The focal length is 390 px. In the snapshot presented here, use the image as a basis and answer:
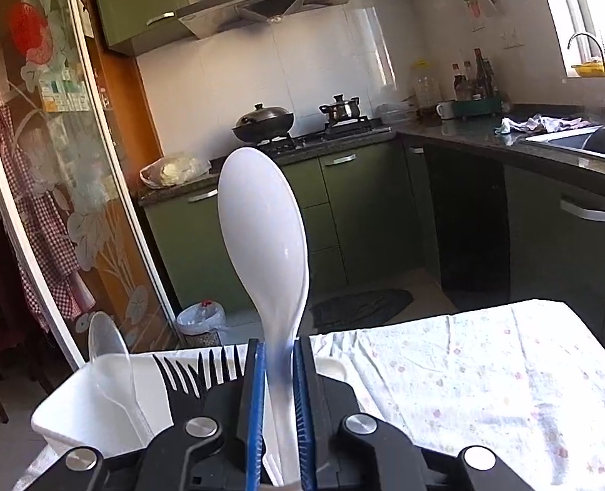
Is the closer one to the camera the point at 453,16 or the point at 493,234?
the point at 493,234

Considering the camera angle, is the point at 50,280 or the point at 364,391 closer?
the point at 364,391

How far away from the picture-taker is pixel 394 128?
1791 mm

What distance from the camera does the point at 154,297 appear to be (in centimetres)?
172.5

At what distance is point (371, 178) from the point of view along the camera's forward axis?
5.722ft

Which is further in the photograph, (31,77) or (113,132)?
(113,132)

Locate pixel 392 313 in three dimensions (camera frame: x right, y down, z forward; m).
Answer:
(0.415, 0.311, 1.725)

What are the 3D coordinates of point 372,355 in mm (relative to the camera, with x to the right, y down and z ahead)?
(74, 112, 383)

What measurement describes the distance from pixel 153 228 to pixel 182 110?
2.618ft

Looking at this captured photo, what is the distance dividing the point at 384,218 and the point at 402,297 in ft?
1.284

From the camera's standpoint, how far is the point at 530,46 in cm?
121.2

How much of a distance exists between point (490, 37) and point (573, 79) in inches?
21.64

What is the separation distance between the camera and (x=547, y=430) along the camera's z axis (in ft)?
0.736

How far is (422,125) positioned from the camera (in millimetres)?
1673

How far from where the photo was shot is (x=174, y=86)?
6.758ft

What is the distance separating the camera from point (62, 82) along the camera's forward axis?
1.225 m

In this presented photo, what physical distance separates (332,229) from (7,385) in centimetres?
219.0
